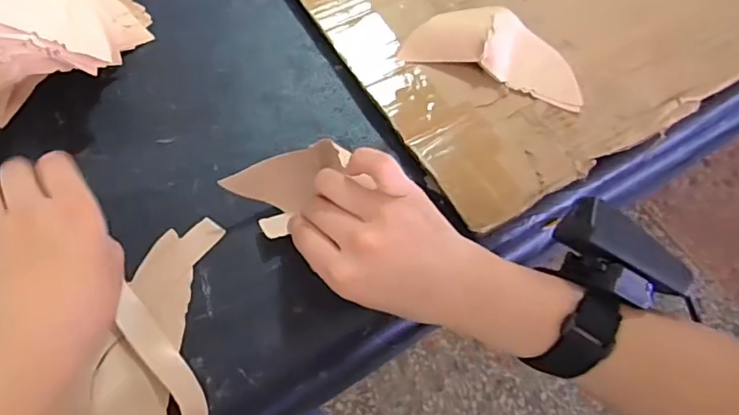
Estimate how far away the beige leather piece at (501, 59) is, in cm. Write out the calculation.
Endpoints: (400, 46), (583, 100)
Physical size ≈ 15.1 cm
Size in pixels = √((583 − 400)² + (100 − 46)²) = 191 px
Focal length ≈ 550 px
Depth = focal length × physical size / size in pixels = 550 × 15.1 / 191 = 43.5 cm
